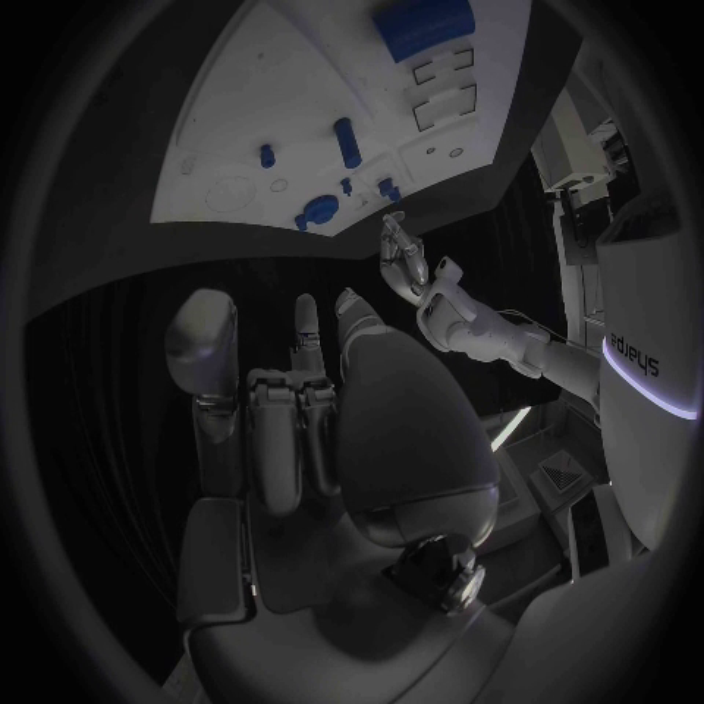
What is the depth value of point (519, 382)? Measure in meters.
1.056 metres
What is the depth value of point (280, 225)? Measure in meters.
0.317 metres
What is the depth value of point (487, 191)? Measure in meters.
0.383 metres
